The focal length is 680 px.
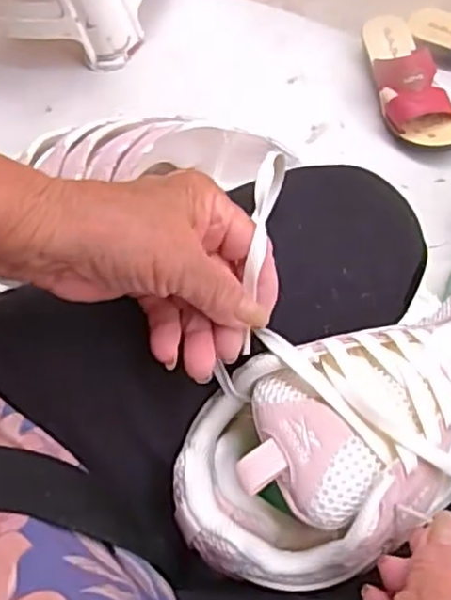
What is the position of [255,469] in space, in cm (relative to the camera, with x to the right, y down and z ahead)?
(1.5, 7.7, 32.3)

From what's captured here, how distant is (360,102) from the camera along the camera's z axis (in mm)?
864

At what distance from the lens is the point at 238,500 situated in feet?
1.183

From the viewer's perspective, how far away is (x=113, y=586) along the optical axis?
303 mm

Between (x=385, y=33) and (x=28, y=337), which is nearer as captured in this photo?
(x=28, y=337)

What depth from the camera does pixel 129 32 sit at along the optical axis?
96.6cm

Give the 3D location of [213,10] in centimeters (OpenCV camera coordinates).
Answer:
(-1.9, -43.7, 99.6)

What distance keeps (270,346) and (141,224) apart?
0.096 metres

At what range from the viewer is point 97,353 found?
0.360 m

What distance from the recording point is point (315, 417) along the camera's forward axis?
325mm

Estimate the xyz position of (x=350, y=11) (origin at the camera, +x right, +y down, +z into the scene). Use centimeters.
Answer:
(18.3, -42.3, 95.0)

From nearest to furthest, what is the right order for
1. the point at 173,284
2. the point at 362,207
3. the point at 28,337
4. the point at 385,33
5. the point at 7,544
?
the point at 7,544 < the point at 173,284 < the point at 28,337 < the point at 362,207 < the point at 385,33

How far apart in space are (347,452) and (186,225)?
0.127 metres

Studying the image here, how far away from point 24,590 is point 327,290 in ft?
0.669

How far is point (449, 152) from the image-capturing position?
0.806 metres

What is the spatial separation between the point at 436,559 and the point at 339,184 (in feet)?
0.744

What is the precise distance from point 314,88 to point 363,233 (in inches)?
22.49

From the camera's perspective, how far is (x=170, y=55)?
1.006 m

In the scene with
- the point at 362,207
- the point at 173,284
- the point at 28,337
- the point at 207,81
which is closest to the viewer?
the point at 173,284

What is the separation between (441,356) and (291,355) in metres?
0.075

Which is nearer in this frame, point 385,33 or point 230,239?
point 230,239

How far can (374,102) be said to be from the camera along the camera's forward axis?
857 millimetres

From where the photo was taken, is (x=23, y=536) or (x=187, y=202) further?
(x=187, y=202)
